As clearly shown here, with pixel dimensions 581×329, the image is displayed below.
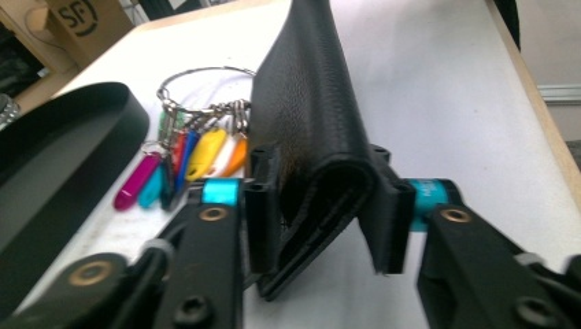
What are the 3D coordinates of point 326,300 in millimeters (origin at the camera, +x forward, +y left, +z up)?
(129, -16, -59)

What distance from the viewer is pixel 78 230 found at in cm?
20.3

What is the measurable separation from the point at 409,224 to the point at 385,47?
0.21 m

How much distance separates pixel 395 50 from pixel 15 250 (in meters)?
0.29

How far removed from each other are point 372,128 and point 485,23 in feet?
0.47

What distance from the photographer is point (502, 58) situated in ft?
0.66

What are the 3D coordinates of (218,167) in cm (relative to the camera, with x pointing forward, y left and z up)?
(19.8, 4.8, -0.2)

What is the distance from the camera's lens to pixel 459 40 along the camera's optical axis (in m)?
0.23

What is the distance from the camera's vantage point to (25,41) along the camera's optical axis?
2026mm

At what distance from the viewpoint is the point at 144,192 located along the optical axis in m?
0.20

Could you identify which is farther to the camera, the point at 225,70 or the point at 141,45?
the point at 141,45

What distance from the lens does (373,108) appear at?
0.20 m

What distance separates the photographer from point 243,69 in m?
0.29

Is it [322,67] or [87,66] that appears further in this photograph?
[87,66]

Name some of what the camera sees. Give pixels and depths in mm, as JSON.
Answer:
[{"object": "cardboard box", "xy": [73, 17], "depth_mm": 1951}]

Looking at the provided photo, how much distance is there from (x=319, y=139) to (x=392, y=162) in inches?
3.85

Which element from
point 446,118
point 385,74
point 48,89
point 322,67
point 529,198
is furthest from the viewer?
point 48,89

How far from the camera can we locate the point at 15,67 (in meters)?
2.10
